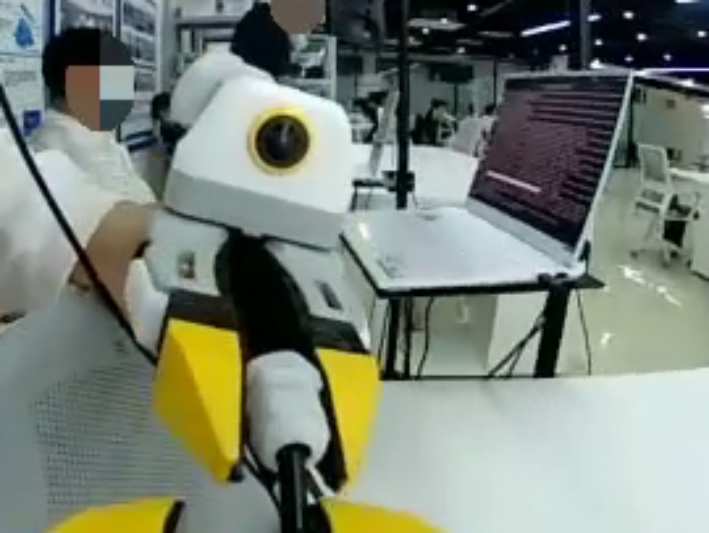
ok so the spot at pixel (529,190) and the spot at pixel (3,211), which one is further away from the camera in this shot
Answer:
The spot at pixel (529,190)
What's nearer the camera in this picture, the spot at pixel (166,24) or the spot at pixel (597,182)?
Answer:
The spot at pixel (597,182)
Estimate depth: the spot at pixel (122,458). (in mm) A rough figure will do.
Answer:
267 mm
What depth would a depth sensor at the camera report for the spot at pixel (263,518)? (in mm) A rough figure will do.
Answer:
389 mm
